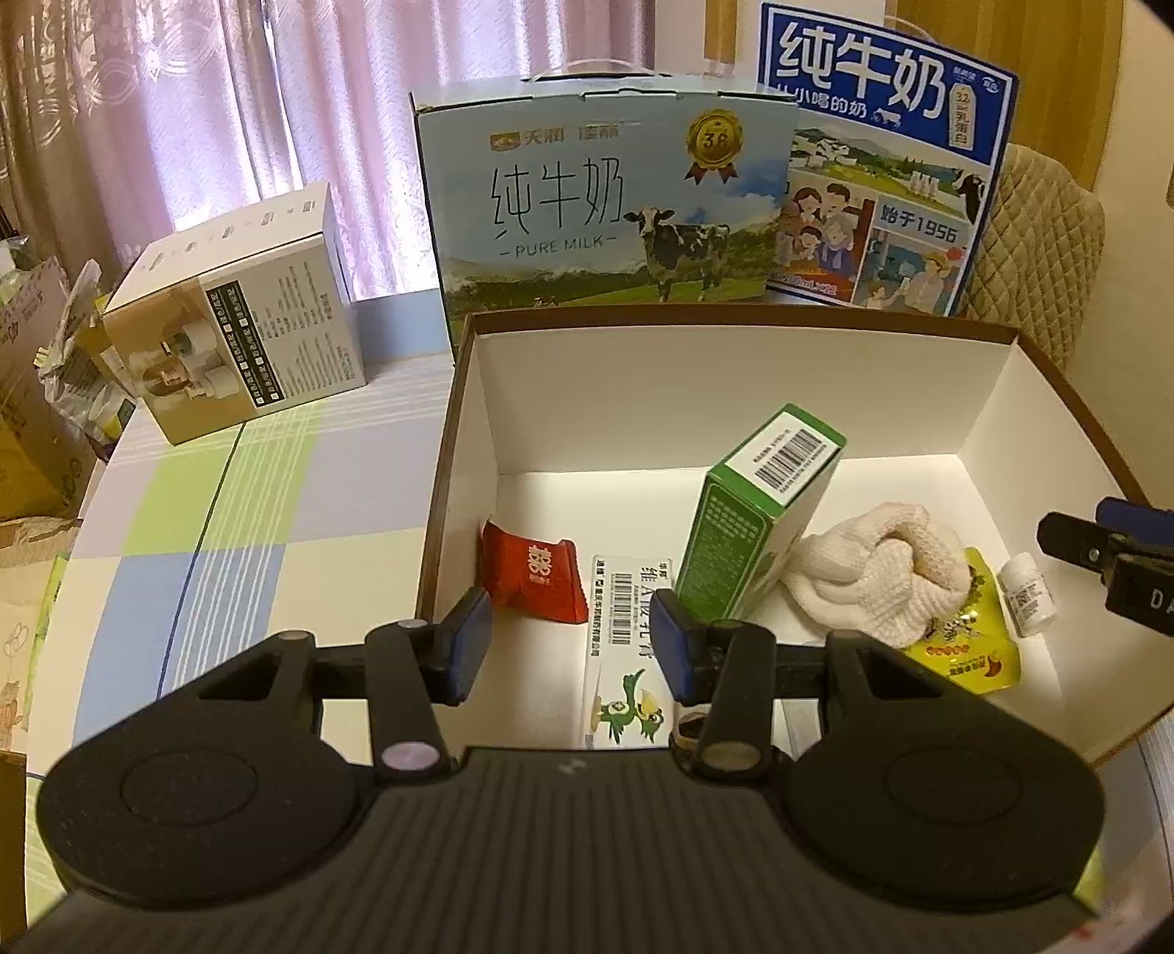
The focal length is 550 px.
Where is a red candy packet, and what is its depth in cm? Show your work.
Location: (532, 577)
Edge pixels: (526, 613), (543, 541)
Size in the image = sqrt((543 - 526)**2 + (613 - 541)**2) = 74 px
Real size ~ 3.6 cm
Depth = focal length * real size / size in the image = 550 * 3.6 / 74 = 26.8 cm
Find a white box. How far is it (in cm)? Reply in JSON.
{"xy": [230, 323], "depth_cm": 31.7}
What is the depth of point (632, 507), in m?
0.319
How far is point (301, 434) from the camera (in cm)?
37.0
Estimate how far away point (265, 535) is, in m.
0.309
